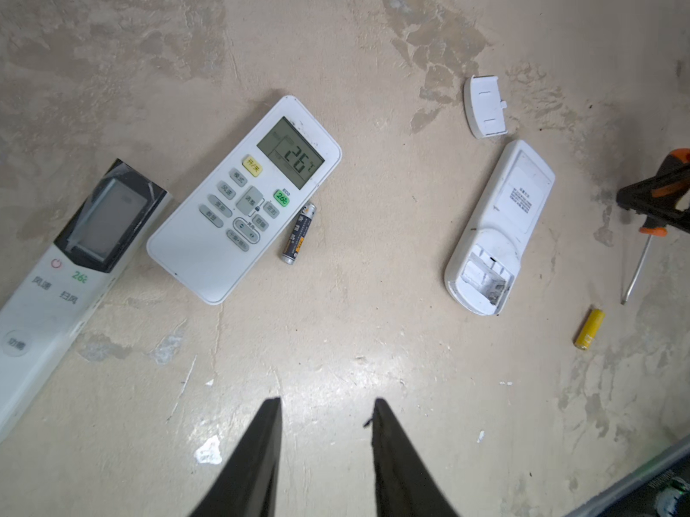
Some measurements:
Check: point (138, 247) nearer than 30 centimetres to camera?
Yep.
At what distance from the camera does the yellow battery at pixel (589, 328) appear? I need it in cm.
30.9 centimetres.
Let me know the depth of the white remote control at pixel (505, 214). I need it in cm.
25.7 centimetres.
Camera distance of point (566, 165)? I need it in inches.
12.2 inches.
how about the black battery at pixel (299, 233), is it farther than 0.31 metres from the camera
Nope.
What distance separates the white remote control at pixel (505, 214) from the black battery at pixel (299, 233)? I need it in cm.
18.0 centimetres.
